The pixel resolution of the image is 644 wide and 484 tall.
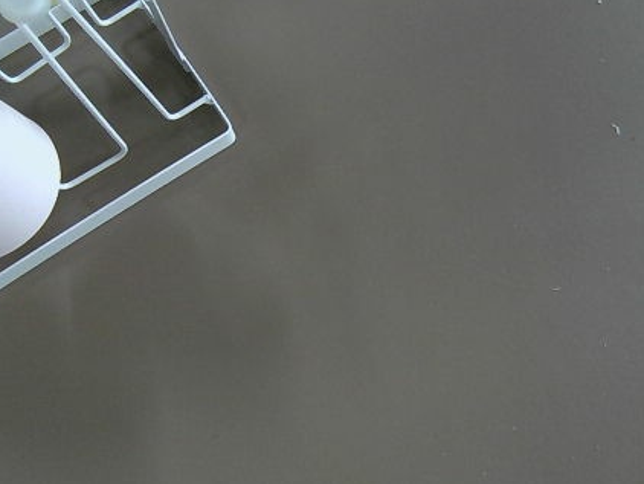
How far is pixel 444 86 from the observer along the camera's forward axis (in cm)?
42.9

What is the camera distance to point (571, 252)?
395mm

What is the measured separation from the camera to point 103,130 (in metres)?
0.430

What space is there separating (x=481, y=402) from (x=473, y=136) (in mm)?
155

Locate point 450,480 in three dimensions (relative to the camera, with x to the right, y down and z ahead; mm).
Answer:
(67, 125, 364)

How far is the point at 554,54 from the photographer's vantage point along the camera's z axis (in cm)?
43.1

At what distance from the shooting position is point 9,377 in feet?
1.291

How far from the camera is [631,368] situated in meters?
0.375

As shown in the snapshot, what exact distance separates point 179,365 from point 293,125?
15.4cm

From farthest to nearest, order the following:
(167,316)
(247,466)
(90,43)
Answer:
(90,43) > (167,316) > (247,466)

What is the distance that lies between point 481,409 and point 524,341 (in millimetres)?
45

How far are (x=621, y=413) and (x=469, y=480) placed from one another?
90 millimetres

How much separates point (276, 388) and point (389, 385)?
61 millimetres

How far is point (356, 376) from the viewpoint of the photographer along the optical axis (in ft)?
1.255

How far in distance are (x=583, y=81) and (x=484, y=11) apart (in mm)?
76

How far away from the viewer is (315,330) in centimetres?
39.1

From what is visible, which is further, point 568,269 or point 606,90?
point 606,90

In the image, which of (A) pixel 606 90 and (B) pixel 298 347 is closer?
(B) pixel 298 347

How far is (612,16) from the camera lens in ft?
1.433

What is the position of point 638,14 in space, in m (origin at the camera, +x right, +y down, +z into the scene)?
(0.197, -0.142, 0.436)

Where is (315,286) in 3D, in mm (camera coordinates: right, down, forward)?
(-4, 25, 398)

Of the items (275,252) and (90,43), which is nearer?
(275,252)

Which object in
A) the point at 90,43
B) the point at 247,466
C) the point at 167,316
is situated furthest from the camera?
the point at 90,43
